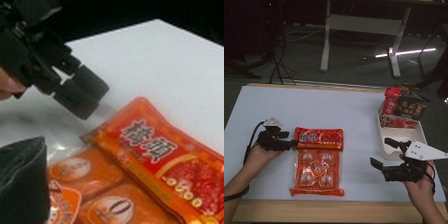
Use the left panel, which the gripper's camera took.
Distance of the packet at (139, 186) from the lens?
The estimated depth of the packet at (139, 186) from the camera is 13.0 inches.

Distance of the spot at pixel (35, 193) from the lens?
The estimated depth of the spot at pixel (35, 193) from the camera is 3.5 inches.

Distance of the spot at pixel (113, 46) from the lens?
The estimated depth of the spot at pixel (113, 46) from the camera is 25.7 inches.

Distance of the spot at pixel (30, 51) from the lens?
The estimated depth of the spot at pixel (30, 51) from the camera is 14.2 inches.

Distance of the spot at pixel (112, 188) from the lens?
The estimated depth of the spot at pixel (112, 188) from the camera is 12.8 inches.

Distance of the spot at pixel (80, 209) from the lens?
The estimated depth of the spot at pixel (80, 209) from the camera is 12.0 inches.

